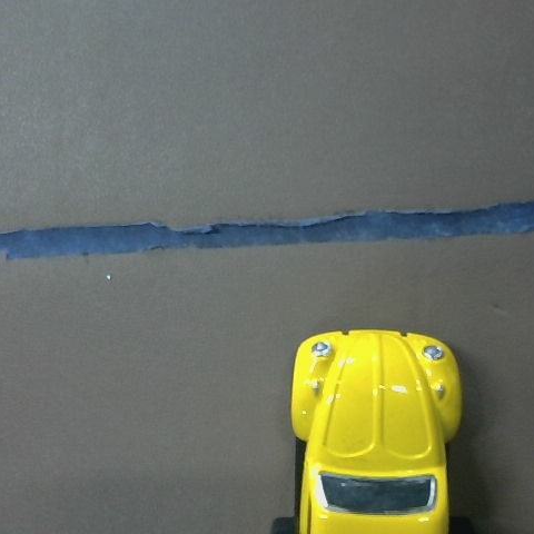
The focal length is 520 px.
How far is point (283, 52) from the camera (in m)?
0.163
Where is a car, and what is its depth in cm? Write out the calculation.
Pixel: (376, 394)
Edge pixels: (294, 431), (456, 431)
Apparent size = 456 − 294 = 162 px
Actual size ≈ 4.2 cm
Depth = focal length × actual size ÷ apparent size = 520 × 4.2 ÷ 162 = 13.5 cm
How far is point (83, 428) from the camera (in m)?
0.166
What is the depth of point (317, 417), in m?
0.125
